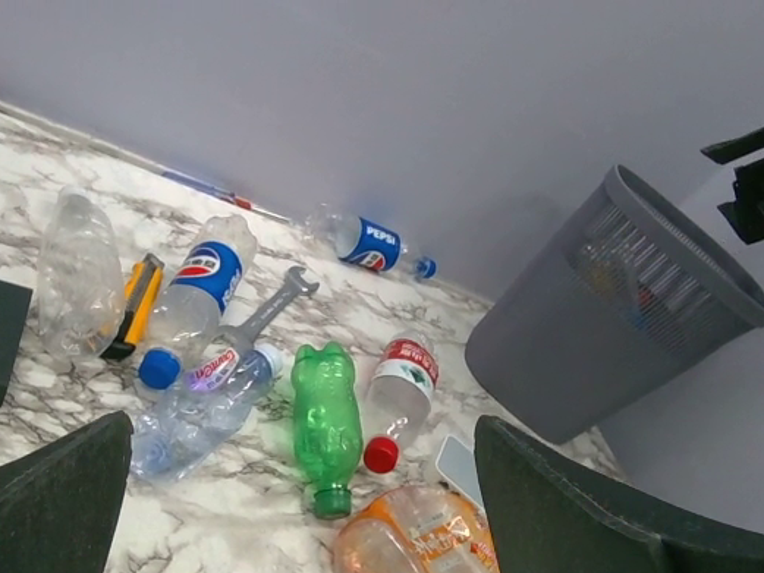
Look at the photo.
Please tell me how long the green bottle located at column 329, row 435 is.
~154 mm

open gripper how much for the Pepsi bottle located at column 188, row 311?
~56 mm

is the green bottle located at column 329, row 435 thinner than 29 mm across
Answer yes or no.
no

